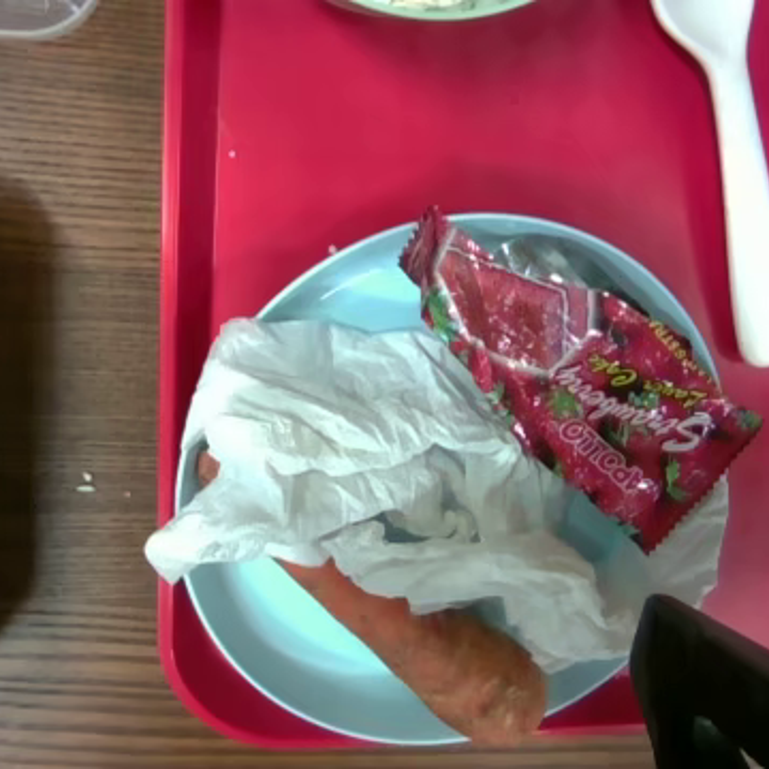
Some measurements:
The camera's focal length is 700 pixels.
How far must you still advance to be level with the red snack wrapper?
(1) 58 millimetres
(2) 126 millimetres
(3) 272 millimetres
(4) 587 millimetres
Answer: 2
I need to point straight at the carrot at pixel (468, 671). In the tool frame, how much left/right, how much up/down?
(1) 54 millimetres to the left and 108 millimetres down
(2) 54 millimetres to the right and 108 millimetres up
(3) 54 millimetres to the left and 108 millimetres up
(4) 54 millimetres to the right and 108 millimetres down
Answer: 4
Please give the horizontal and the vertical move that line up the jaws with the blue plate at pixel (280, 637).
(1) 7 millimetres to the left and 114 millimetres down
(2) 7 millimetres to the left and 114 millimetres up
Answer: 1
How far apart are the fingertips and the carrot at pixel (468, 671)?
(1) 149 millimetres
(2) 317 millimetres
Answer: 1
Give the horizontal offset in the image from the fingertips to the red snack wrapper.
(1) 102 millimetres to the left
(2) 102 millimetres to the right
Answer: 2
